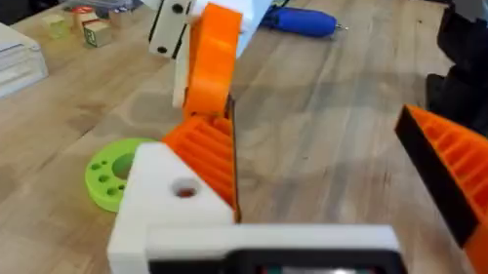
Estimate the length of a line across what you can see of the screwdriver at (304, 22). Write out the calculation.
True span ≈ 4.3 cm
Opposite edges: (303, 34), (306, 10)
Span in the image = √((306 - 303)² + (34 - 10)²) = 24 px
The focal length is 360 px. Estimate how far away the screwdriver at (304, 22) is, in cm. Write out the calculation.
Distance = focal length · true span / span in the image = 360 · 4.3 / 24 = 64.5 cm
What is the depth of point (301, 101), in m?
0.50
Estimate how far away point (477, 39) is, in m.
0.38
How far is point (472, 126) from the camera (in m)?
0.44
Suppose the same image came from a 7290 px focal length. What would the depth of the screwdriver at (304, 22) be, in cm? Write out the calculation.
Distance = focal length · true span / span in the image = 7290 · 4.3 / 24 = 1306.1 cm
